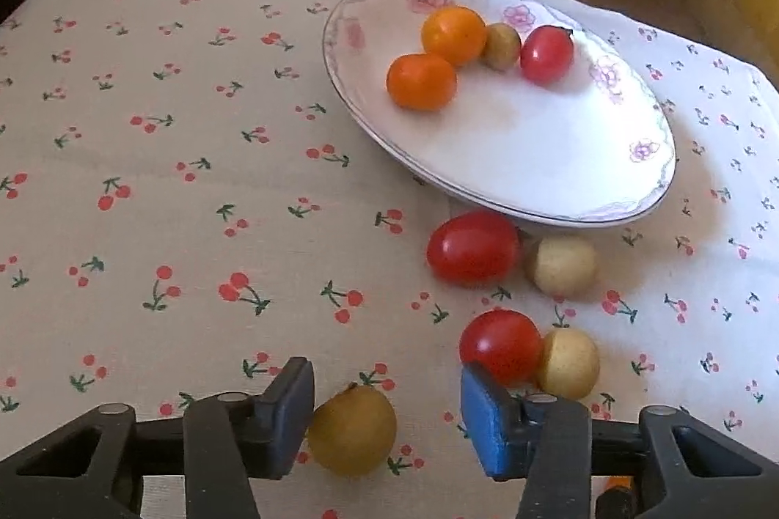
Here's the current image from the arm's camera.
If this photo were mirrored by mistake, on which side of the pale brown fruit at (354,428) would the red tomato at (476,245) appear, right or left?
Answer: left
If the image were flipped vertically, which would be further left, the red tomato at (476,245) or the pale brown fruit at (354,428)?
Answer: the pale brown fruit
